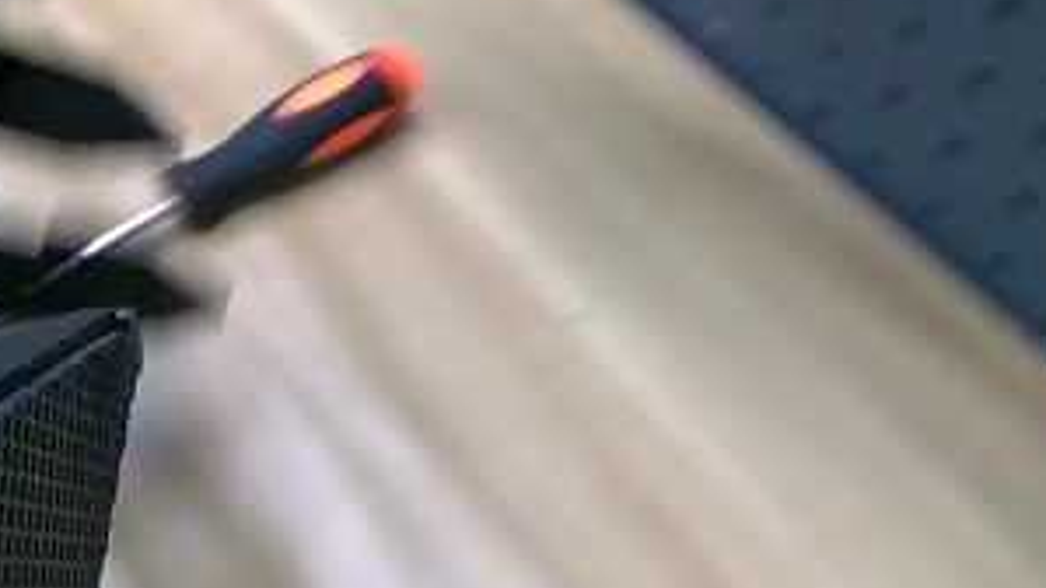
**What does the handle at (334, 117) measure lengthwise, in m?**
0.089 meters

**I'd like the distance from the camera to the handle at (334, 117). In m, please.**
0.422 meters

**Do you know how wide the handle at (334, 117) is, in m?**
0.026 meters

